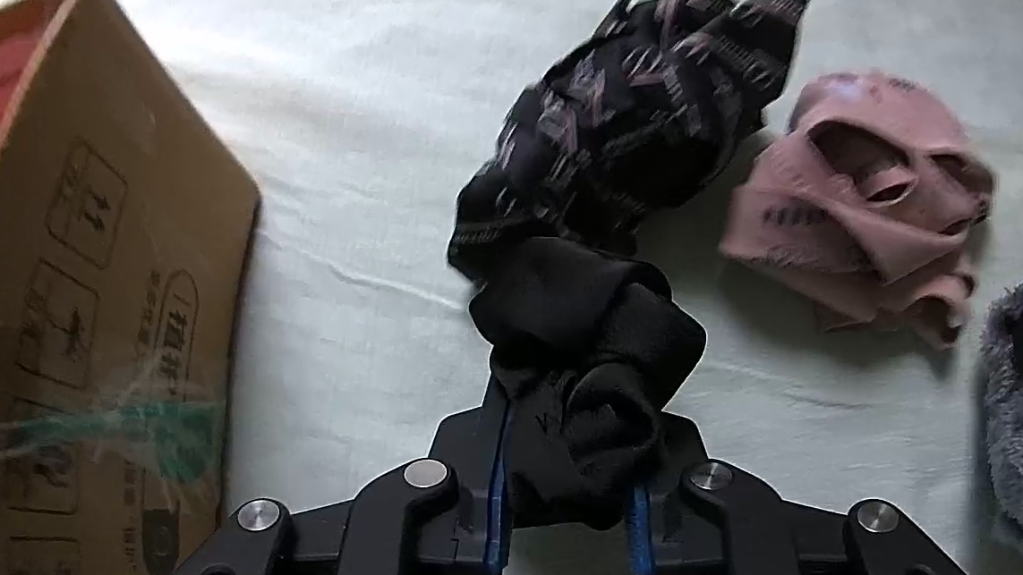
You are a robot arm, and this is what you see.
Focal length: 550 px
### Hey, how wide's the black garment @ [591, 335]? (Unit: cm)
3.4 cm.

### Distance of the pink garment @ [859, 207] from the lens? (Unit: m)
0.103 m.

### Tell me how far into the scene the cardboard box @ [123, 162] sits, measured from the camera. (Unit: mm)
87 mm.

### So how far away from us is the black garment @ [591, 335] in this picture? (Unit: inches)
3.5 in.

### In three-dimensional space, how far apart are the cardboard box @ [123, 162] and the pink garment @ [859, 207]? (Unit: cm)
15.5 cm.

